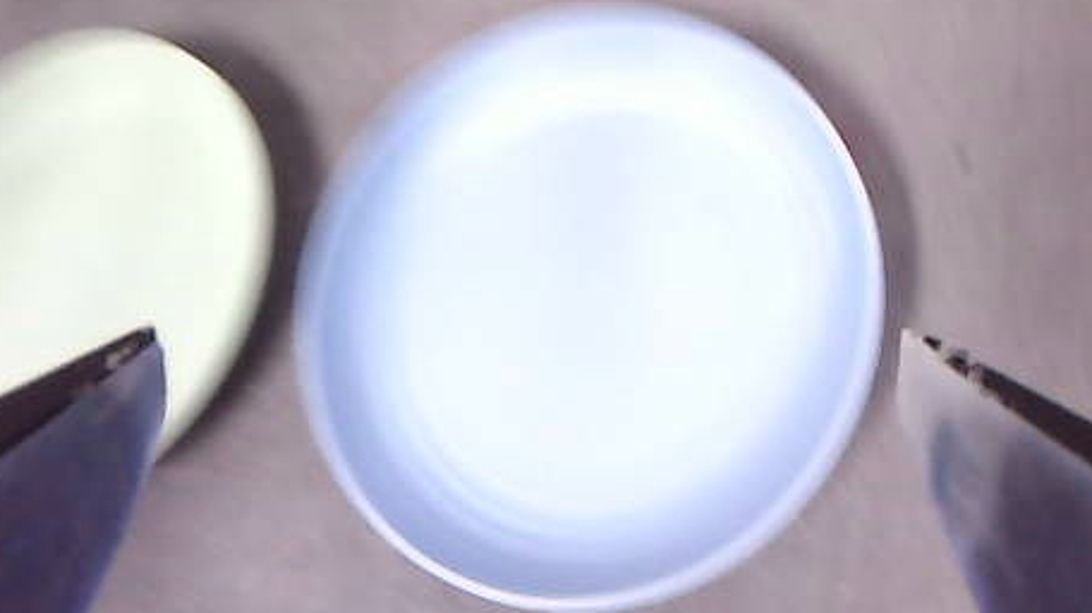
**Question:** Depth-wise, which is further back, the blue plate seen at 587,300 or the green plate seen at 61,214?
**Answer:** green plate

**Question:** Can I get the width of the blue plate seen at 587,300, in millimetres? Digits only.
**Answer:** 211

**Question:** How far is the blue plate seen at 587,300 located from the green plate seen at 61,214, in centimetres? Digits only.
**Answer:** 25.0

